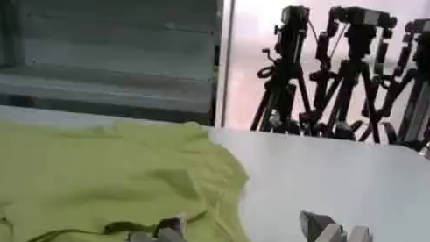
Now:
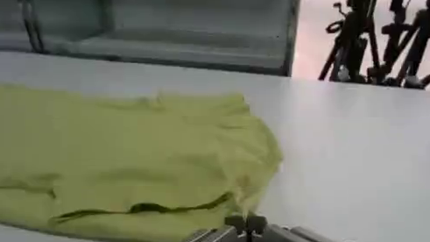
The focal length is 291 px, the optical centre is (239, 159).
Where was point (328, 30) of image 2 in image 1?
[260, 74]
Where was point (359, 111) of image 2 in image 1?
[280, 170]
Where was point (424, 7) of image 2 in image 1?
[346, 57]
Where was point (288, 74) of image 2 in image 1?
[215, 120]
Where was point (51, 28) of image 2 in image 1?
out of view
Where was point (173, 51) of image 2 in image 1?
[87, 91]
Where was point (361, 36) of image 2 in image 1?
[290, 82]
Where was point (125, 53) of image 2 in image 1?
[27, 91]
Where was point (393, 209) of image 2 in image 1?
out of view
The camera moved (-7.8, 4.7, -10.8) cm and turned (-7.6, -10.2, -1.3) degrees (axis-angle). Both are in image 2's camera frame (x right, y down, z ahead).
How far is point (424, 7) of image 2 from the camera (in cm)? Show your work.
In image 1: (346, 57)
Lens distortion: small
With the camera's turn undone = (346, 57) rotated by (7.6, 10.2, 1.3) degrees = (422, 3)
Disparity in y = 3 - 7 = -4 px, too small to triangulate
Depth by eye: about 110.3 cm
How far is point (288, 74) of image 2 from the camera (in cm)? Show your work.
In image 1: (215, 120)
Lens distortion: small
With the camera's turn undone = (215, 120) rotated by (7.6, 10.2, 1.3) degrees = (268, 80)
Disparity in x = 268 - 288 = -20 px
Pixels from centre = 268 - 239 = 29 px
Depth = (focal length * move right - pixels from centre * move ahead) / disparity = (291 * (-7.8) - 29 * (-10.8)) / (-20) = (-2269.8 - (-313.2)) / (-20) = -1956.6 / (-20) = 97.8 cm
